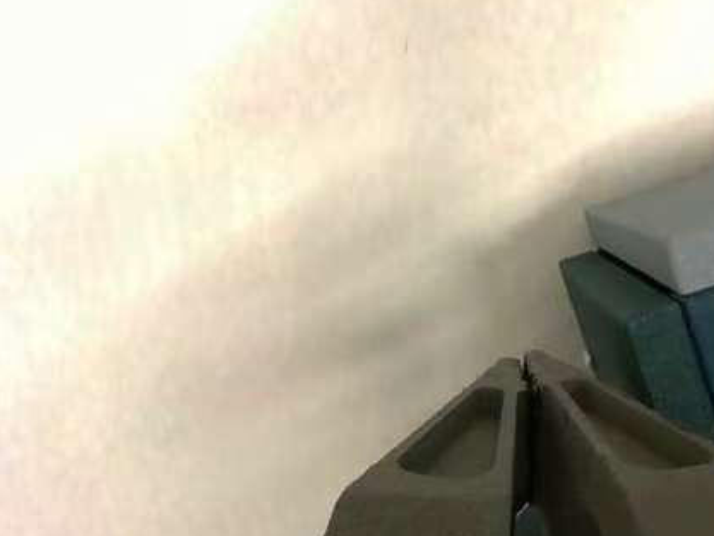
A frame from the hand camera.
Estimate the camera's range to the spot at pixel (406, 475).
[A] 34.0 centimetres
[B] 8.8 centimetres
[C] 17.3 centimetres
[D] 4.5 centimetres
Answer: B
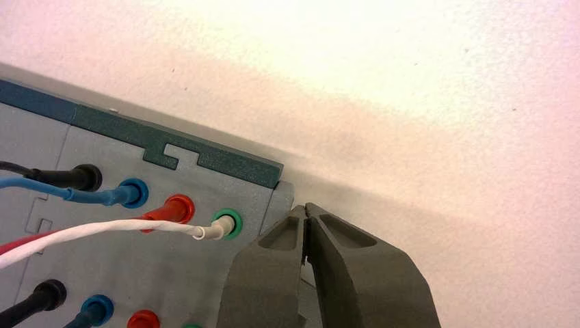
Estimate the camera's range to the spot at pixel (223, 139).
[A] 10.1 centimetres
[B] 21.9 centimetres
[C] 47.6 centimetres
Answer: B
